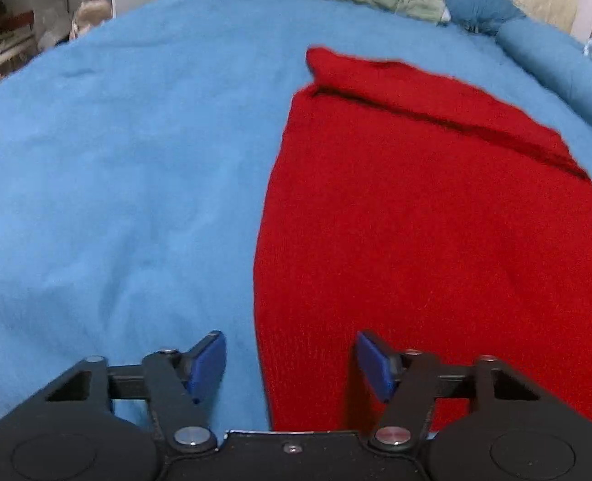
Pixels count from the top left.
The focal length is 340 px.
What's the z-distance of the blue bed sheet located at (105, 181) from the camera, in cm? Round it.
roughly 20 cm
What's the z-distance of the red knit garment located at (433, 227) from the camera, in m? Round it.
roughly 0.22 m
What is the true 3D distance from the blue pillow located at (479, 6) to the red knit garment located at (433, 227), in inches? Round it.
roughly 60 in
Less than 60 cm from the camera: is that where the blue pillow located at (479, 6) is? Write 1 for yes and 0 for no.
0
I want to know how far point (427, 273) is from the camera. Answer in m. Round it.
roughly 0.19 m
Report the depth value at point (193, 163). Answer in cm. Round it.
roughly 23 cm
